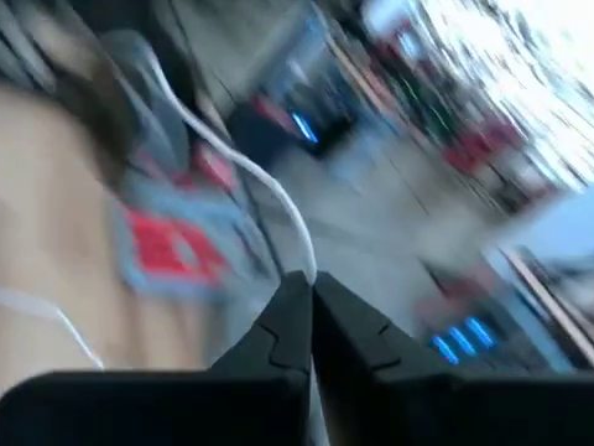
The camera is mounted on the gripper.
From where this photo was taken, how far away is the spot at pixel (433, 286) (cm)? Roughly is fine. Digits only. 355
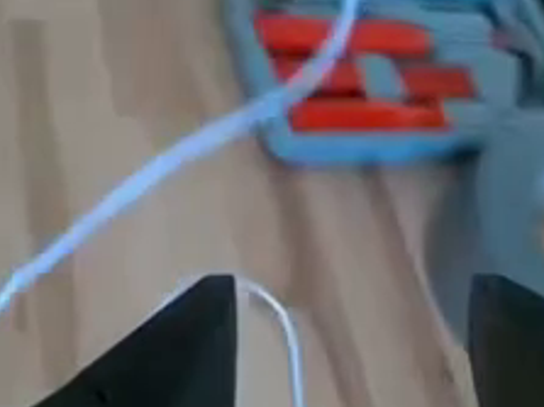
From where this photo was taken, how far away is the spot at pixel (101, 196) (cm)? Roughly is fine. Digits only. 34
